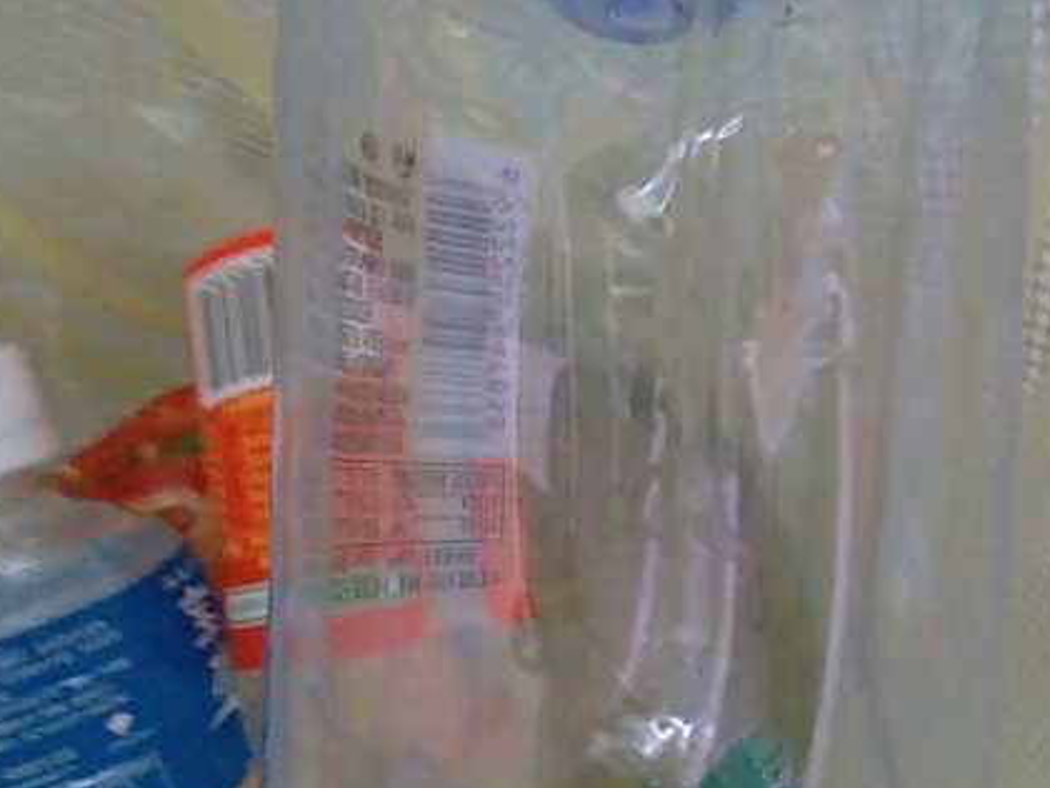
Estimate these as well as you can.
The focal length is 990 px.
### Of two statements, 'the barcode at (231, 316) is left of the centre' and 'the barcode is right of the centre', which is false, the second or the first?
The second

### If the arm must stay on the far side of the blue-labelled bottle at (36, 724) from the barcode, which side of the blue-labelled bottle at (36, 724) should it be on, left or right?
Left

### Which half of the photo should I crop off to remove the blue-labelled bottle at (36, 724), left or right?
Left

